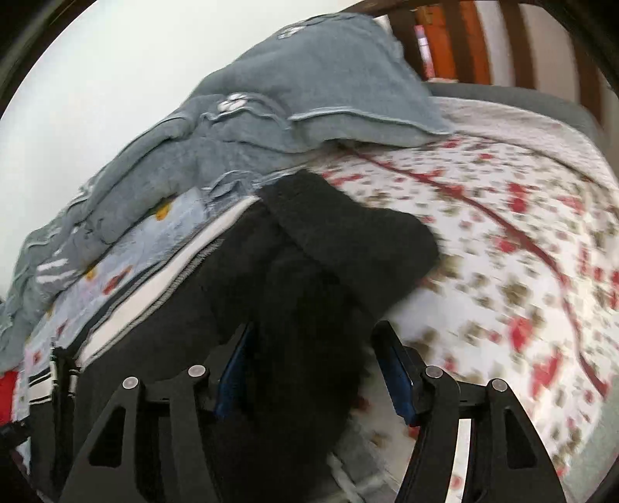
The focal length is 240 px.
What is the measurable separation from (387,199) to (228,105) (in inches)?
14.17

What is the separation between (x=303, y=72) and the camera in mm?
271

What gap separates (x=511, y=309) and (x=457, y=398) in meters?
0.080

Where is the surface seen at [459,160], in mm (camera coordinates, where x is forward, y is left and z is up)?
(211, -161, 113)

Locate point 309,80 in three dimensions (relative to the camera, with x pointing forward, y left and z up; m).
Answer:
(0.268, 0.006, 0.261)

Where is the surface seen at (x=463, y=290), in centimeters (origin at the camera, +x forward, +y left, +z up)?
(11.8, -8.7, -1.6)

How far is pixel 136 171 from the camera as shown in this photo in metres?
0.319

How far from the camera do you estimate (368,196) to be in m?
0.230

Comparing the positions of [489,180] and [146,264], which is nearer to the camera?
[489,180]

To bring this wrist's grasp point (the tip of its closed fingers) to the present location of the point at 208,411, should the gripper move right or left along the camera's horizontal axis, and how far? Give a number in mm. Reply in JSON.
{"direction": "left", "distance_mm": 34}

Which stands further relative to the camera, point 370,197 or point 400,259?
point 370,197

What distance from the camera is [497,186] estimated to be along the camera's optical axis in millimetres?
162

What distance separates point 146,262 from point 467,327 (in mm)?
404

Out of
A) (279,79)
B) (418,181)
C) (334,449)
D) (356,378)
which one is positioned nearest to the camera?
(334,449)

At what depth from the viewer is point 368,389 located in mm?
101

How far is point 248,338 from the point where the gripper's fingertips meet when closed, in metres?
0.039

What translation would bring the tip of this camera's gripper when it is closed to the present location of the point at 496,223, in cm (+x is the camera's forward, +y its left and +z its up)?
(0.9, -13.6, 6.7)

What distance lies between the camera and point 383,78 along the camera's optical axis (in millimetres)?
254

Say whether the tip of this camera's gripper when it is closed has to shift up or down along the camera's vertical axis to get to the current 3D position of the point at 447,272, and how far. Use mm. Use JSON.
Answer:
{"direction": "up", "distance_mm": 31}

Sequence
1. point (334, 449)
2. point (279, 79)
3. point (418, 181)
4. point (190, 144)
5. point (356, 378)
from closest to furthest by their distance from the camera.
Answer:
point (334, 449)
point (356, 378)
point (418, 181)
point (279, 79)
point (190, 144)

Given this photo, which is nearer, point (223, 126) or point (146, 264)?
point (146, 264)

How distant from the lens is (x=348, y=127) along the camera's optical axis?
0.264 metres

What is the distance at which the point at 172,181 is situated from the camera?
0.359m

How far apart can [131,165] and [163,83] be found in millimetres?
404

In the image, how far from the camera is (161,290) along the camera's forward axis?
179 millimetres

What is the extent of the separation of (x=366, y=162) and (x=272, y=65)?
24.8cm

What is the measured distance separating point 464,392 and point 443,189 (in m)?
0.182
